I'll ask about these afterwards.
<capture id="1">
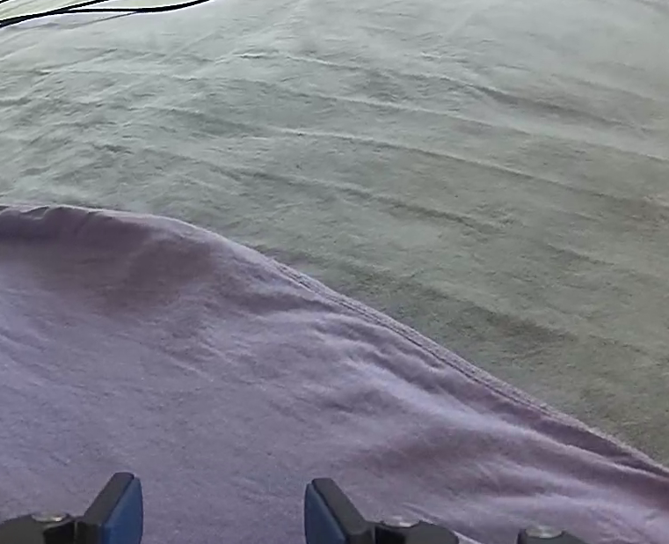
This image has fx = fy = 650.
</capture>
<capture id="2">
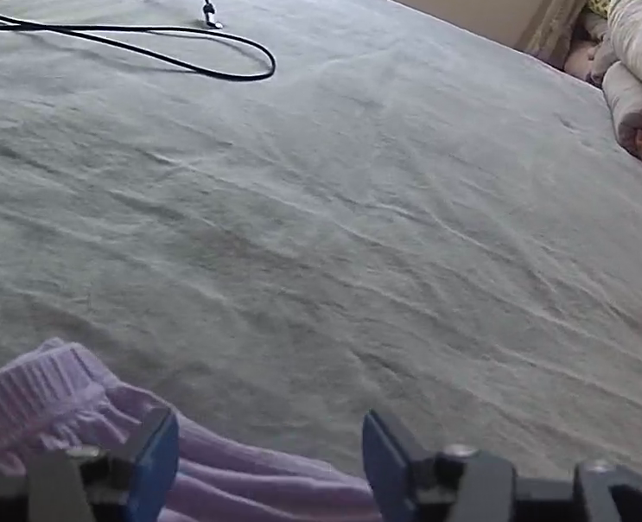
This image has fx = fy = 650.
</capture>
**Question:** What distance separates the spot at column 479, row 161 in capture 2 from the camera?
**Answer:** ~0.663 metres

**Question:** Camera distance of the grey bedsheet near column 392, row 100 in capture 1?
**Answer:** ~0.430 metres

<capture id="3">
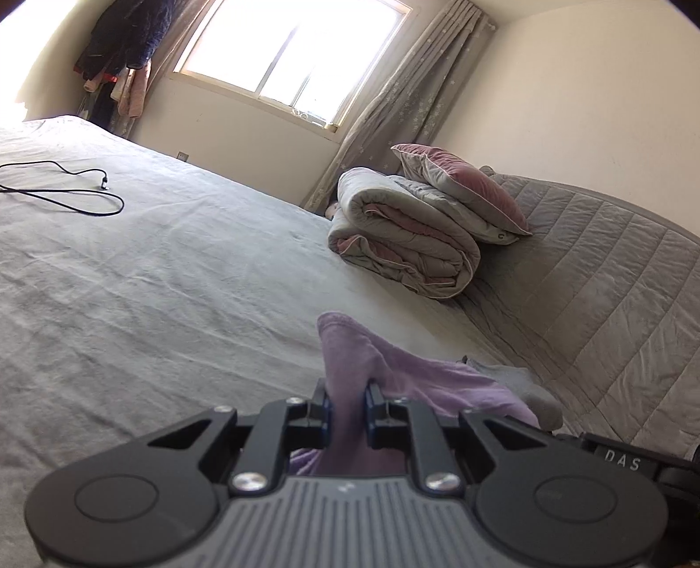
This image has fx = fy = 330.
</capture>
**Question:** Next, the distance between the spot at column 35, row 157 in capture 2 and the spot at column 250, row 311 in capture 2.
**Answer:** ~0.179 metres

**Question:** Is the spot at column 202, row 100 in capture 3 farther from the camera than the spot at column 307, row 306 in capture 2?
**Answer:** yes

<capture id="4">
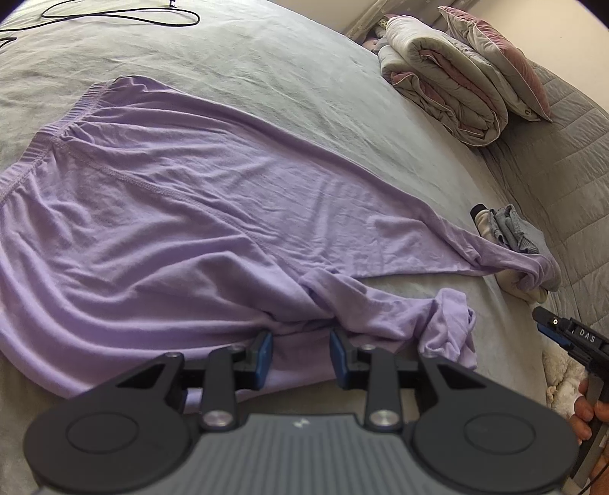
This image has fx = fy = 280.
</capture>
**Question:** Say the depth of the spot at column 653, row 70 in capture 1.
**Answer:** ~0.505 metres

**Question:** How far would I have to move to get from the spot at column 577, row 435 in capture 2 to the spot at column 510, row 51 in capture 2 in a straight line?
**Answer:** ~1.199 metres

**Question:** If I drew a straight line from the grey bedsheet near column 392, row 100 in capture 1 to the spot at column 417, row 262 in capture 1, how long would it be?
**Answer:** ~0.186 metres

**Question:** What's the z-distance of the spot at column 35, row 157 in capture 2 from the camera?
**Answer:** ~0.384 metres

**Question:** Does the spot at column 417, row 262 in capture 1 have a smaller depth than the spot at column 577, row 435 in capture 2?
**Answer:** yes

